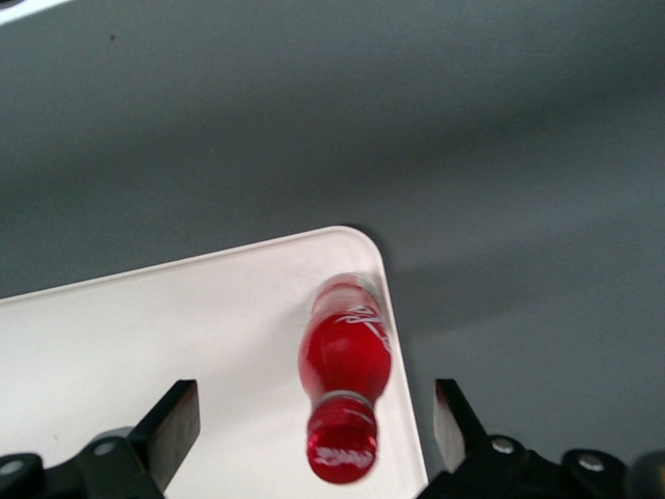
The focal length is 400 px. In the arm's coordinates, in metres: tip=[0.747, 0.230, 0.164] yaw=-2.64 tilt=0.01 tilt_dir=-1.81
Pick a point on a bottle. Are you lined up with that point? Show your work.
Bottle: pixel (345, 348)
Spot straight below the gripper: (318, 341)
Offset right in the image ≈ 0.013 m
Offset up in the image ≈ -0.001 m
Image right, in the arm's axes = (cos(yaw), sin(yaw)) = (cos(-2.64), sin(-2.64)) = (-0.877, -0.481)
Image up, in the arm's axes = (-sin(yaw), cos(yaw)) = (0.481, -0.877)
Move = offset right × image right + offset up × image up = 0.013 × (-0.877, -0.481) + (-0.001) × (0.481, -0.877) = (-0.012, -0.005) m
Goal = tip + move = (0.747, 0.230) + (-0.012, -0.005) = (0.735, 0.225) m
Distance to move = √((-0.012)² + (-0.005)²) = 0.013 m
Lined up (within 0.02 m)? 0.013 < 0.02, so yes
